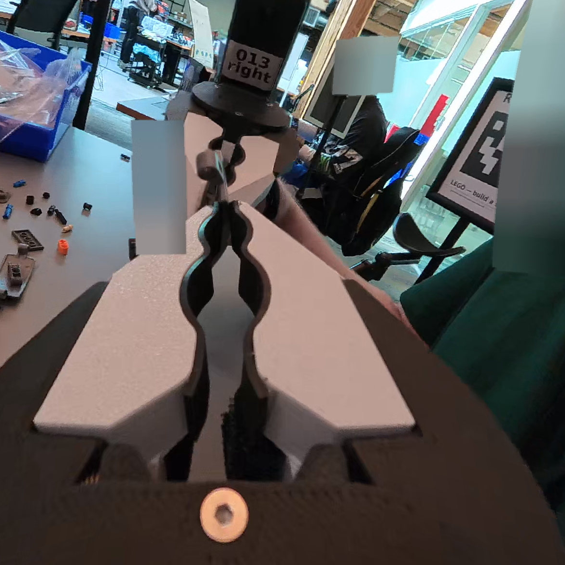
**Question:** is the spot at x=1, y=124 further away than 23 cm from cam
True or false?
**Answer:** True.

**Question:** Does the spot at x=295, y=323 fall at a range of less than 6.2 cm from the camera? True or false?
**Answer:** False.

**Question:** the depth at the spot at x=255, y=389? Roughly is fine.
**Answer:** Somewhere near 7 cm.

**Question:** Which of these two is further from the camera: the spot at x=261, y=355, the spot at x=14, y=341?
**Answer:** Looks like the spot at x=14, y=341.

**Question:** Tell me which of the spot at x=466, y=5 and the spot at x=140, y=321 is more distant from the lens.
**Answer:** My answer is the spot at x=466, y=5.

